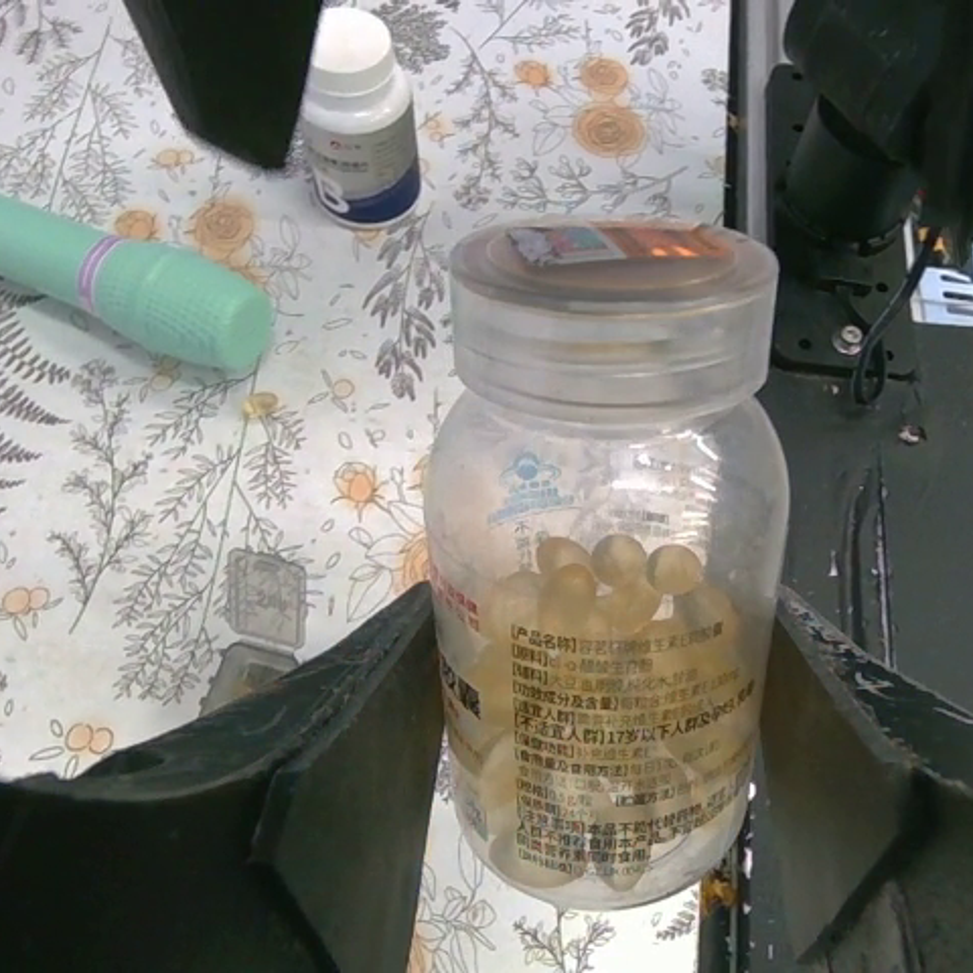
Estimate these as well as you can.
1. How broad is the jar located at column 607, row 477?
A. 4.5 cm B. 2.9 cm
A
